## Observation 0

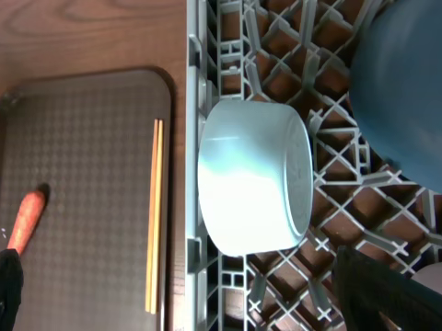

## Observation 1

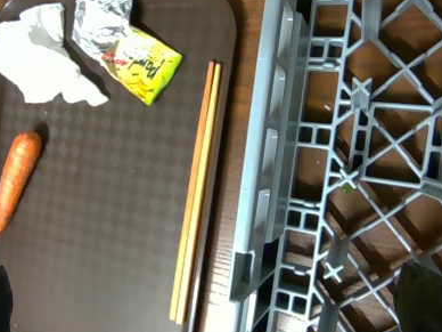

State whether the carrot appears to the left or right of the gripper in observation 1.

left

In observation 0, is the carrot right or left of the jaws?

left

